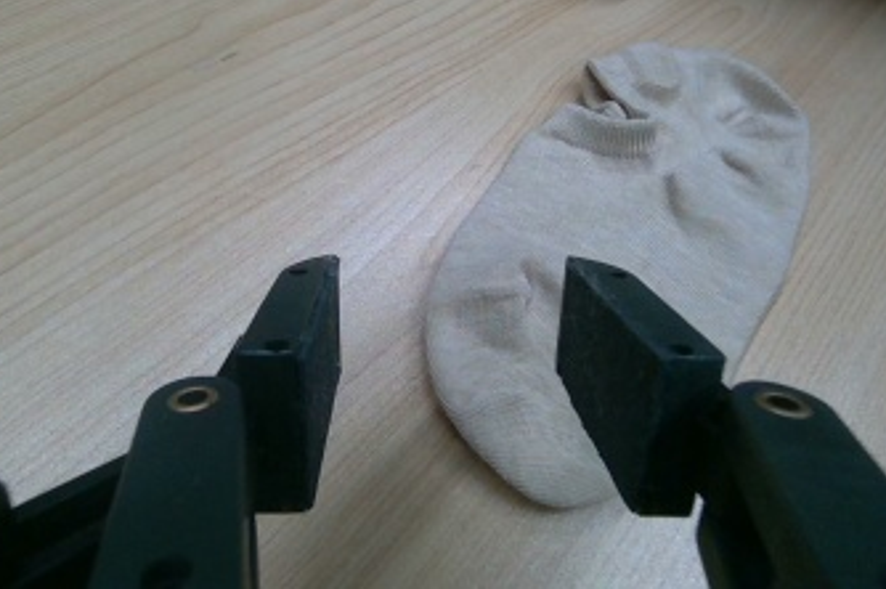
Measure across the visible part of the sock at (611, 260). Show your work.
Physical size ≈ 8.5 cm
Edges: (499, 178), (740, 355)
Apparent size = √((740 − 499)² + (355 − 178)²) = 299 px
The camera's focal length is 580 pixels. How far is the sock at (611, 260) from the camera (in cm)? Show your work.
Depth = focal length × physical size ÷ apparent size = 580 × 8.5 ÷ 299 = 16.5 cm
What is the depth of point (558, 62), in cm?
22.0
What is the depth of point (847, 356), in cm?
16.1
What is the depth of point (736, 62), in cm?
20.6
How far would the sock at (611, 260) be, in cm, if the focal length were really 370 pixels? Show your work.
Depth = focal length × physical size ÷ apparent size = 370 × 8.5 ÷ 299 = 10.5 cm
